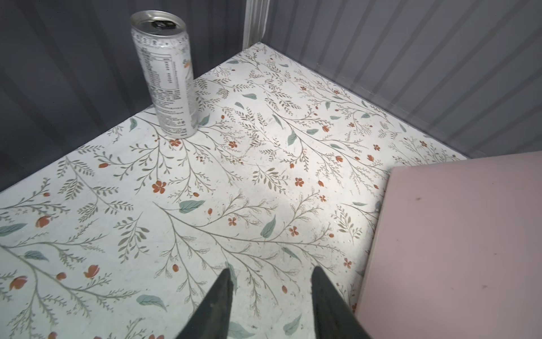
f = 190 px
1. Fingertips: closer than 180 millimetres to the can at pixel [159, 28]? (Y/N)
N
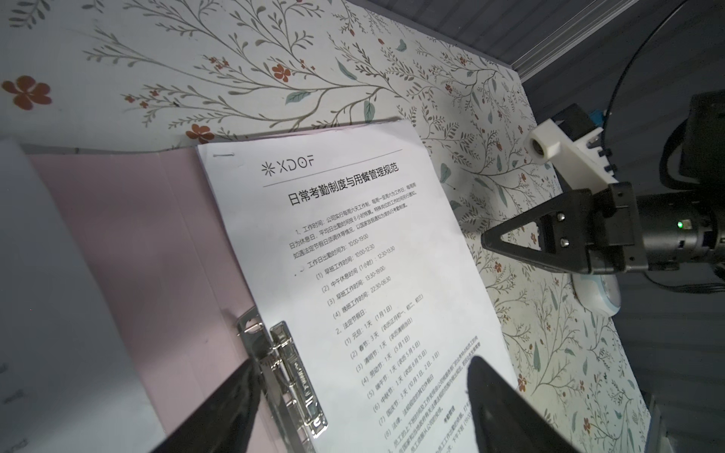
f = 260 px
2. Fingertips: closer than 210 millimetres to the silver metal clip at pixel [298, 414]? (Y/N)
Y
